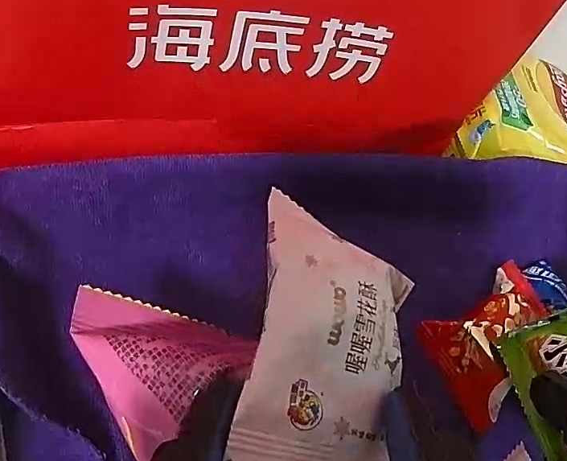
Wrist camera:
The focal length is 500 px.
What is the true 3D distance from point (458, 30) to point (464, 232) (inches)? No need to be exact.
4

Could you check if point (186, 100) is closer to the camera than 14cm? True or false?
False

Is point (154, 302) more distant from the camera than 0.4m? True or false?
False

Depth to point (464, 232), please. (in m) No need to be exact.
0.25

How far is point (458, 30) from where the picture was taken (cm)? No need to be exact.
17

